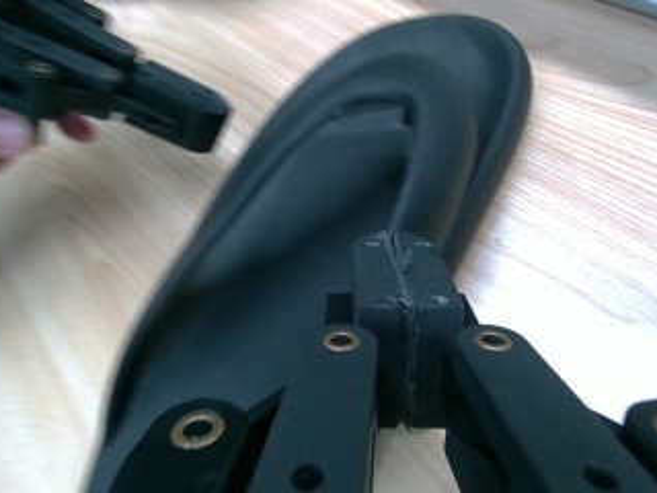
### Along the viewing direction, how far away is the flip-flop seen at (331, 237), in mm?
184 millimeters

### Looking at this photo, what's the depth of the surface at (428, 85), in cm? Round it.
18 centimeters

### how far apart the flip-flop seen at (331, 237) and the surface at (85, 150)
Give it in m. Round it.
0.20 meters

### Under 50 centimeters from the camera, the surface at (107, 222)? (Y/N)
Y

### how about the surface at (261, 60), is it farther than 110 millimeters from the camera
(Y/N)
Y

